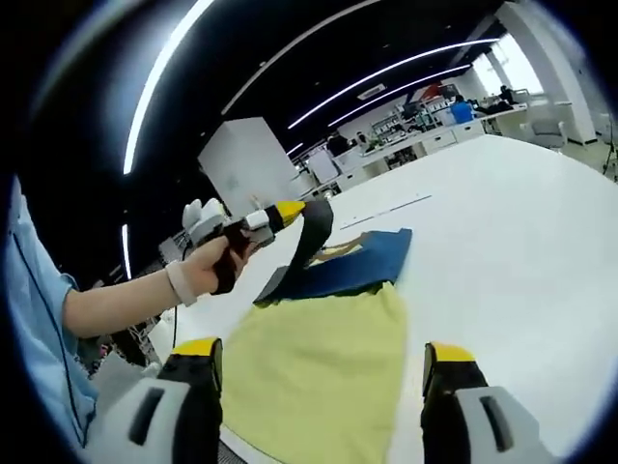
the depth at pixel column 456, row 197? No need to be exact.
350 millimeters or so.

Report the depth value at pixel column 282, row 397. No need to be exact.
About 182 millimeters from the camera.

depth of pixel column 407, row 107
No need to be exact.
Approximately 4356 millimeters.

